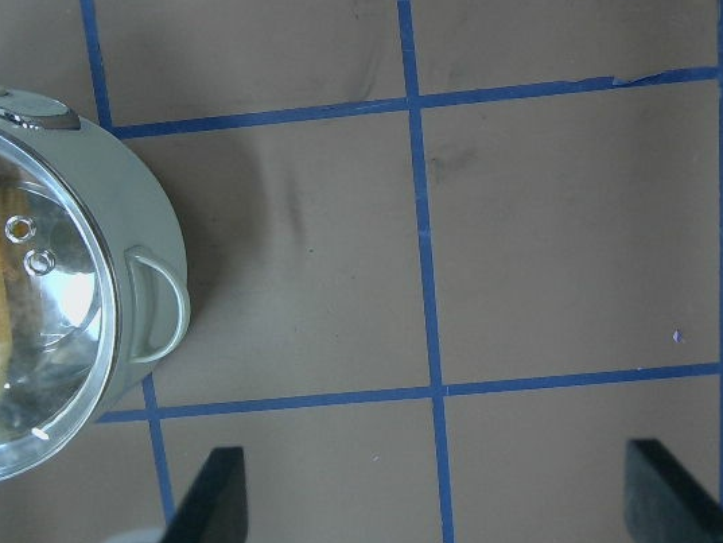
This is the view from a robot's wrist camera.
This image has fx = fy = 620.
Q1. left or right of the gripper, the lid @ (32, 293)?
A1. left

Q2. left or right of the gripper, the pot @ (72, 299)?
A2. left

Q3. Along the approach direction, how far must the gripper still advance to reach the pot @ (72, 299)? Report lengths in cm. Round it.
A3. 31cm

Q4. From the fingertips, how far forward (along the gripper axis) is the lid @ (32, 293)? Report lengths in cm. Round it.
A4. 30cm

